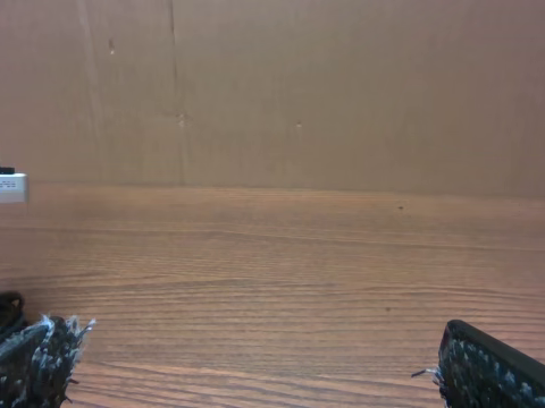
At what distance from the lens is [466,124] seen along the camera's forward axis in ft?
1.91

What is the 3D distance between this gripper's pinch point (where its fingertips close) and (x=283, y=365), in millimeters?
234

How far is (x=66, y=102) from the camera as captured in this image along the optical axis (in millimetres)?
592

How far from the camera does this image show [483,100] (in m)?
0.57

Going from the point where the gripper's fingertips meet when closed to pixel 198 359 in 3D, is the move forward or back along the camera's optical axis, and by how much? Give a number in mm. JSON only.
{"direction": "forward", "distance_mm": 215}

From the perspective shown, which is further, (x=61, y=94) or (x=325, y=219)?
(x=61, y=94)

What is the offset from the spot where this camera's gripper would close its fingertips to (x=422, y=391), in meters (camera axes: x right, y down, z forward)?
(0.120, 0.112, 0.193)

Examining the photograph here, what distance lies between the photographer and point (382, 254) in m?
0.46

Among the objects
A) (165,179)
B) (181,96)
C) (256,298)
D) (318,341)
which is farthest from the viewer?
(165,179)

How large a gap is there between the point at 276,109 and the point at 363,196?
202 mm

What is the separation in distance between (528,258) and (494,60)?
29.1 cm

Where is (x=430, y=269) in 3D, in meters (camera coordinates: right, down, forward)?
(0.185, 0.076, 0.434)

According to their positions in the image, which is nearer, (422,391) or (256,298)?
(422,391)

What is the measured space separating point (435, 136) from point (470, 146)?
61 millimetres

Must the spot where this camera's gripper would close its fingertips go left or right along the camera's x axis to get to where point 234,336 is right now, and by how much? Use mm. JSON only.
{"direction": "left", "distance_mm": 32}

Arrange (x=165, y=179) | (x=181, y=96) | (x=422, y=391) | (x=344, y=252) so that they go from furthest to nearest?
(x=165, y=179) > (x=181, y=96) > (x=344, y=252) > (x=422, y=391)

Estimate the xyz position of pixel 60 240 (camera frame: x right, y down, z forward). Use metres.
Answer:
(-0.277, 0.048, 0.471)

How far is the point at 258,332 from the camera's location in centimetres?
34.0

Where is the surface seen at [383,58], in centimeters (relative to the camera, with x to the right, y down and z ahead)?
(16.3, -21.6, 54.6)

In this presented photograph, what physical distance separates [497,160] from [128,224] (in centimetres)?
58.5

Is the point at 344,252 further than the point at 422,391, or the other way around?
the point at 344,252

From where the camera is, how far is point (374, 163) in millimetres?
617

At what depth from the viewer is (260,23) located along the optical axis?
0.53 m

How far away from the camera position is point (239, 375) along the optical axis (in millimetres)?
296

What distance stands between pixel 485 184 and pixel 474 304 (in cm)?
31.7

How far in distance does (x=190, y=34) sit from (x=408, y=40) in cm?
31.9

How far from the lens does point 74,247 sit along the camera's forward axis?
0.46 metres
